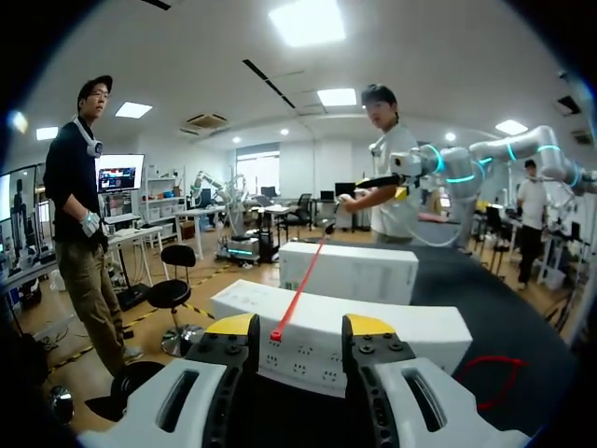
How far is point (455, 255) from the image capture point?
637 mm

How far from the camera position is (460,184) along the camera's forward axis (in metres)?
0.451

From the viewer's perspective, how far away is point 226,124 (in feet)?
12.232

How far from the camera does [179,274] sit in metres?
2.196

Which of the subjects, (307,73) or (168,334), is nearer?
(168,334)

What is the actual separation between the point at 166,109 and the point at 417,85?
405.3cm

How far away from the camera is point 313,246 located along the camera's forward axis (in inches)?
16.61

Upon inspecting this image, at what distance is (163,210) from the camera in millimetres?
3607

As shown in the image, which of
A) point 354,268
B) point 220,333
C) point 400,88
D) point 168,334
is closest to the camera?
point 220,333

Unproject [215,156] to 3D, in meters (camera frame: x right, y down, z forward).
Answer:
(-2.627, -2.237, 5.259)

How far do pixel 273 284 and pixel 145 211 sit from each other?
11.128 feet

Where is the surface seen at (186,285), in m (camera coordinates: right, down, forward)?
(-0.785, 0.367, 1.125)

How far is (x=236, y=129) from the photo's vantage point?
397.0cm

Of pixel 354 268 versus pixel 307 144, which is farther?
pixel 307 144

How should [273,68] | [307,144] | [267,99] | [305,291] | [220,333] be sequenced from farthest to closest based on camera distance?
[307,144], [267,99], [273,68], [305,291], [220,333]

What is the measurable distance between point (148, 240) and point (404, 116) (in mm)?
6003

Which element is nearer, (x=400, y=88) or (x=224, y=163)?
(x=400, y=88)

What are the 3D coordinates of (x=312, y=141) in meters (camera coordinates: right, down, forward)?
(0.275, -2.488, 5.129)

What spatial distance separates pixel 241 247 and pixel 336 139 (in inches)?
155.63

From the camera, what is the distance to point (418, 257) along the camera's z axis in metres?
0.647

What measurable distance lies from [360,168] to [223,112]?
362.8 cm

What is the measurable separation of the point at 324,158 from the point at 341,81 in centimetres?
292.6

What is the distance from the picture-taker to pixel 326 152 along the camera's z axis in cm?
508.6
